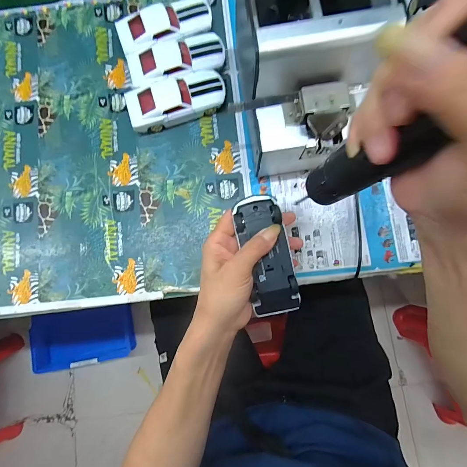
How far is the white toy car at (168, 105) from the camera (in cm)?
35.9
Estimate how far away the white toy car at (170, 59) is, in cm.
36.7
